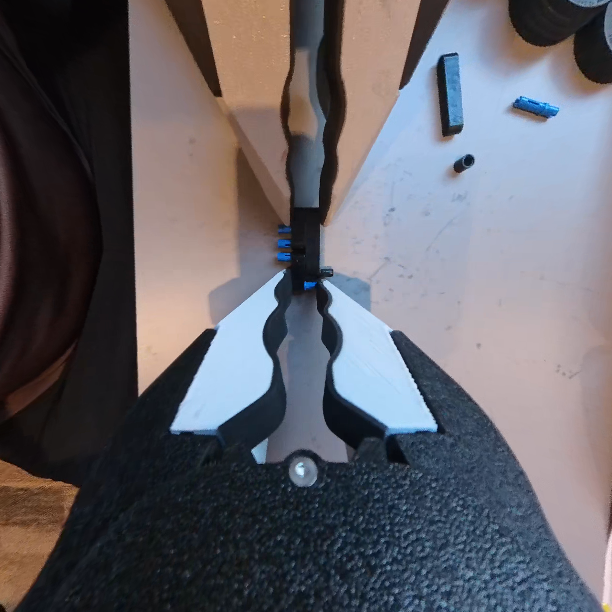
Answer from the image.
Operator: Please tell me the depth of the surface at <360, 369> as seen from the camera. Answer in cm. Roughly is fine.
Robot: 8 centimeters.
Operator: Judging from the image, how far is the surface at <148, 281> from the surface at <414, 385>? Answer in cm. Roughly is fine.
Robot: 15 centimeters.
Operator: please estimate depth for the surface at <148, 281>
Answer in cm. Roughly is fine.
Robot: 15 centimeters.
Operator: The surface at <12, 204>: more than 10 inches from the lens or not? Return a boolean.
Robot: False
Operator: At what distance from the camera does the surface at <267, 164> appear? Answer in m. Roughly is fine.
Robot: 0.11 meters.
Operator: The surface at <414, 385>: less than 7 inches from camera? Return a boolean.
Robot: True
